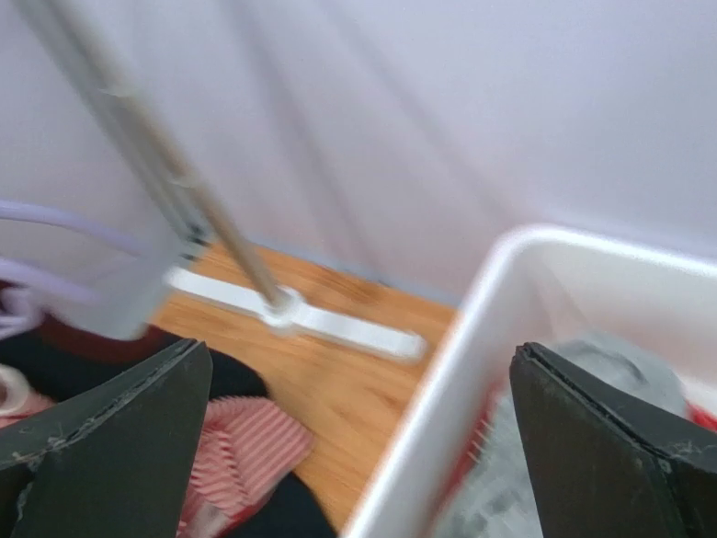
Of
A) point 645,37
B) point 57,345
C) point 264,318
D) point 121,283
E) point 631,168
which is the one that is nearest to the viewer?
point 645,37

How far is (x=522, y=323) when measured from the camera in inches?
22.63

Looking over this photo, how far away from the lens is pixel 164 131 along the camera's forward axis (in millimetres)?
525

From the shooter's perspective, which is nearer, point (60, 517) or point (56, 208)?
point (60, 517)

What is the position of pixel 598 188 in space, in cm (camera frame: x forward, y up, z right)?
(46.9, 6.4, 19.0)

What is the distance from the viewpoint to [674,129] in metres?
0.399

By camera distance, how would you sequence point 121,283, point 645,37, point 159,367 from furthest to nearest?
1. point 121,283
2. point 645,37
3. point 159,367

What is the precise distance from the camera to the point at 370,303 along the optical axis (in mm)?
719

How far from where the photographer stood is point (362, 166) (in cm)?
59.2

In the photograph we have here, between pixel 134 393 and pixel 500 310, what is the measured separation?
1.520 feet

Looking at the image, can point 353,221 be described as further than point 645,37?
Yes

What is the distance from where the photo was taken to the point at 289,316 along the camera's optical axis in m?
0.716

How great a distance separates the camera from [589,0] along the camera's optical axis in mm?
363

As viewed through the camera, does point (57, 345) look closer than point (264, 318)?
Yes

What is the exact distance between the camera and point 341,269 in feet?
2.515

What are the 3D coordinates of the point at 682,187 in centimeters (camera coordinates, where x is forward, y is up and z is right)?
(43.1, 6.0, 23.6)

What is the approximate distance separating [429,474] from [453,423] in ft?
0.154

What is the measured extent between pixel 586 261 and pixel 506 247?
69 millimetres

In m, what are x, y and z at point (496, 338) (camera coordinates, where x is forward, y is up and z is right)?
(0.540, -0.064, 0.126)

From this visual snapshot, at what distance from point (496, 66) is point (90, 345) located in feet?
1.167

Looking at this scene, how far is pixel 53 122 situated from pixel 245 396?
0.428m

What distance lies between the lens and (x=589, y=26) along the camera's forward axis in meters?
0.374

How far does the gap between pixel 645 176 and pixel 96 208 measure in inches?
26.66
